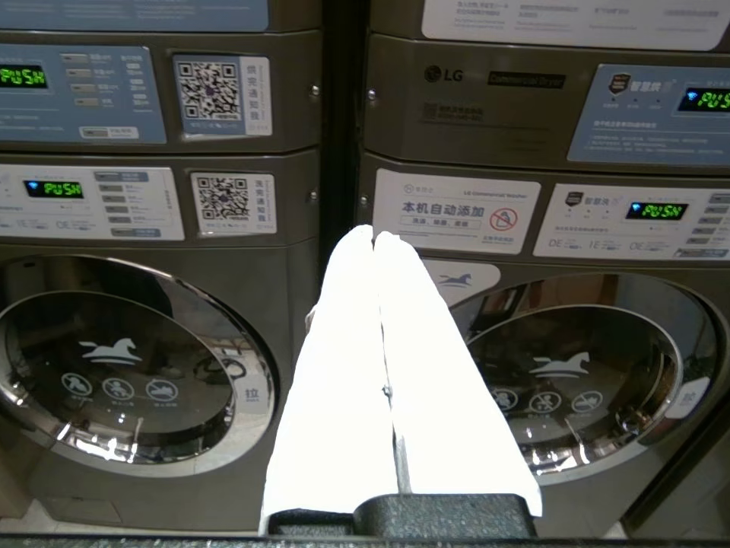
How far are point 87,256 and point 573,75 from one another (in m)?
0.623

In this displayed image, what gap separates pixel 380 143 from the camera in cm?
58.2

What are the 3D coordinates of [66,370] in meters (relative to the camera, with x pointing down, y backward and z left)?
(0.162, -0.808, 0.504)

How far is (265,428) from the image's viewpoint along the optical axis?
0.895 metres

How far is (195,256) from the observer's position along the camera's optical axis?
66.2cm

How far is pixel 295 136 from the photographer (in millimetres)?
576

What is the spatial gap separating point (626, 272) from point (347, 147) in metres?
0.407

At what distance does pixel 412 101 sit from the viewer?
1.766 feet

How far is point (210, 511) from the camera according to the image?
1.114m

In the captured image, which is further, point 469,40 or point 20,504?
point 20,504

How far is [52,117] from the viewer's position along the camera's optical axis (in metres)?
0.526

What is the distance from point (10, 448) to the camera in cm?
96.4

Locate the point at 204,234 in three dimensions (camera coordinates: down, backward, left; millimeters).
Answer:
(-51, -641, 210)

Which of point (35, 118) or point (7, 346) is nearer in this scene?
point (35, 118)

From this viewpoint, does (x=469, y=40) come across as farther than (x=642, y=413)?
No

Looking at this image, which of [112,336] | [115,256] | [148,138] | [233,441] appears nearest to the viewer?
[148,138]

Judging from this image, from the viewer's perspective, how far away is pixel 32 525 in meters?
1.143

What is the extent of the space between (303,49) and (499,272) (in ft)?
1.221

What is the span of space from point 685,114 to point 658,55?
0.078m

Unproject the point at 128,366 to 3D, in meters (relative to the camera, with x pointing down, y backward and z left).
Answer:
(0.152, -0.797, 0.390)

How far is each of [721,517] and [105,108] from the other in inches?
53.86

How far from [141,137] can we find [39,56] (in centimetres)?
12.1

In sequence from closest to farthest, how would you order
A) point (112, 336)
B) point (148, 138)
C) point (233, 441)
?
point (148, 138) → point (112, 336) → point (233, 441)
